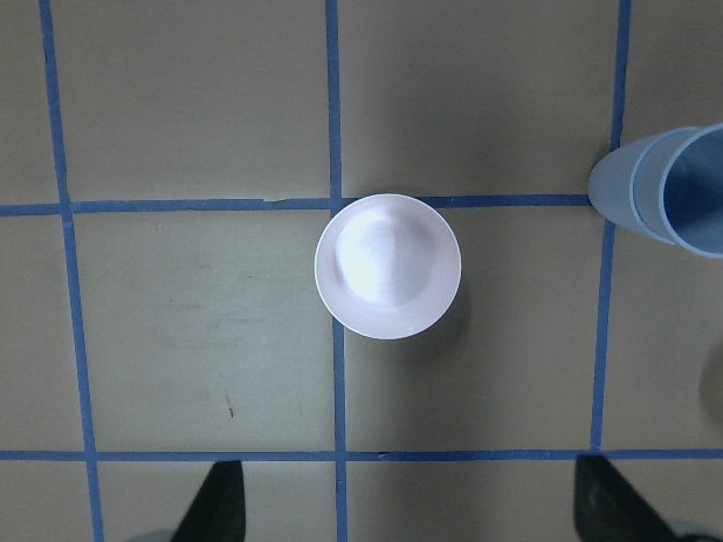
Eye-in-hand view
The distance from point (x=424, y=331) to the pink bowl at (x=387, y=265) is 0.07 metres.
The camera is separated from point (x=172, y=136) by 0.47 metres.
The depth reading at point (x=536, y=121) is 0.46 metres.
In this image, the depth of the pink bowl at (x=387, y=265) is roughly 0.48 metres.
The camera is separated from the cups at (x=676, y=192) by 0.43 metres.
